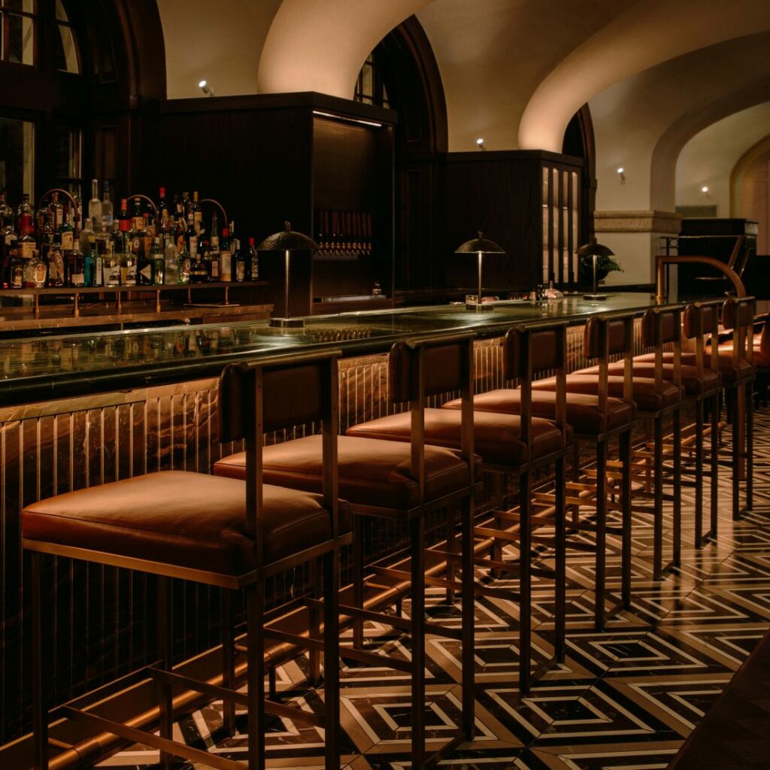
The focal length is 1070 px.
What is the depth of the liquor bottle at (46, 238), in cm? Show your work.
Edge pixels: (44, 207), (46, 262)
True size: about 28.7 cm
Size in pixels = sqrt((46 - 44)^2 + (262 - 207)^2) = 55 px
Depth = focal length * true size / size in pixels = 1070 * 28.7 / 55 = 558.3 cm
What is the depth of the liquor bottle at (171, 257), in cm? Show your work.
Edge pixels: (171, 235), (170, 284)
True size: about 28.3 cm
Size in pixels = sqrt((171 - 170)^2 + (284 - 235)^2) = 49 px
Depth = focal length * true size / size in pixels = 1070 * 28.3 / 49 = 618.0 cm
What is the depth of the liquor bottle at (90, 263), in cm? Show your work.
Edge pixels: (90, 244), (90, 286)
True size: about 22.6 cm
Size in pixels = 286 - 244 = 42 px
Depth = focal length * true size / size in pixels = 1070 * 22.6 / 42 = 575.8 cm
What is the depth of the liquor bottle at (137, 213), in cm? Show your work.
Edge pixels: (138, 195), (138, 231)
True size: about 19.8 cm
Size in pixels = 231 - 195 = 36 px
Depth = focal length * true size / size in pixels = 1070 * 19.8 / 36 = 588.5 cm
